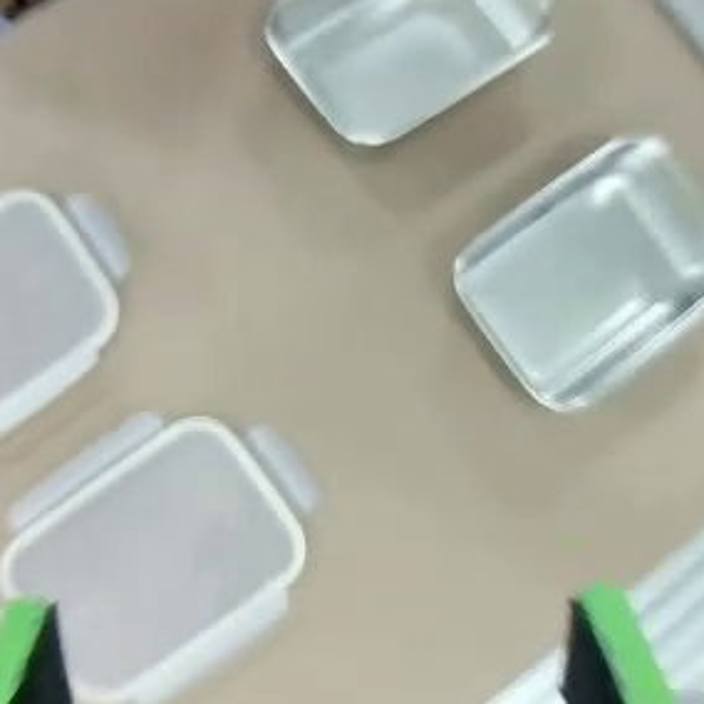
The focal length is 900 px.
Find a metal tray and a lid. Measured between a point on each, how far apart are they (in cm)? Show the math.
Metal tray: pixel (435, 11), depth ≈ 64.3 cm
Lid: pixel (172, 556), depth ≈ 57.8 cm
Offset across the image ≈ 43.5 cm
Depth offset = 64.3 - 57.8 = 6.5 cm
Straight-line distance = √(offset across the image² + depth offset²) = √(43.5² + 6.5²) = 44.0 cm
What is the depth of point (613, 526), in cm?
60.1
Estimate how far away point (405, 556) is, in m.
0.589
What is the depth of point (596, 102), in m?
0.641
